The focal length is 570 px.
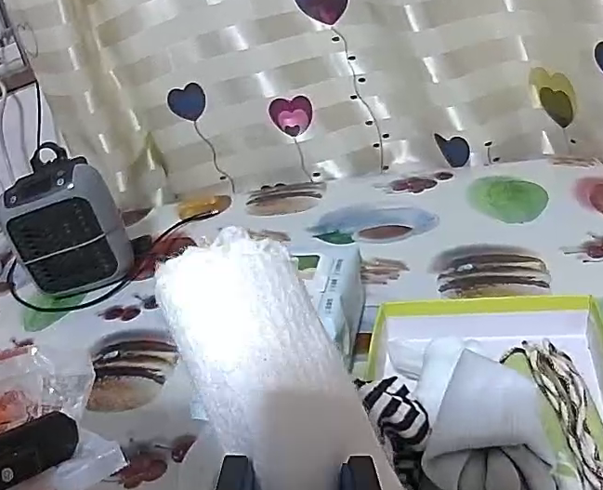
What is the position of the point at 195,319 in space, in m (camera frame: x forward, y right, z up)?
(0.130, -0.024, -0.017)

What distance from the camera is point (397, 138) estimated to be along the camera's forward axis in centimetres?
69.5

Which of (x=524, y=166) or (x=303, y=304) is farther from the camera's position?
(x=524, y=166)

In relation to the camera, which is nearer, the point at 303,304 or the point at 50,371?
the point at 303,304

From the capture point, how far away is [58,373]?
0.212 m

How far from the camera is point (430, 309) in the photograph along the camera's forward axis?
0.386 meters

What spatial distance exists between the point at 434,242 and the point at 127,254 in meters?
0.304

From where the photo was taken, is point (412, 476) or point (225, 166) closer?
point (412, 476)

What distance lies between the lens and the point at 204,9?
622mm

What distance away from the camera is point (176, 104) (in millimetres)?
672

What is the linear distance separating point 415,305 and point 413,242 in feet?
0.488

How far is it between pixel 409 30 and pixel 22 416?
21.91 inches

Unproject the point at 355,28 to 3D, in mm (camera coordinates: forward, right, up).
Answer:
(640, 63, 257)

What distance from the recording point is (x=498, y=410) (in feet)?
0.791

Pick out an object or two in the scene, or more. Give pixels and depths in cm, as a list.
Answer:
- foam roll [263,377]: 12.3 cm

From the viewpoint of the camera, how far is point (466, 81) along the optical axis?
0.627m

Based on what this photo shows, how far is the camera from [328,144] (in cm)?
69.4

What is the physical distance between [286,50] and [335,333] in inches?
16.62
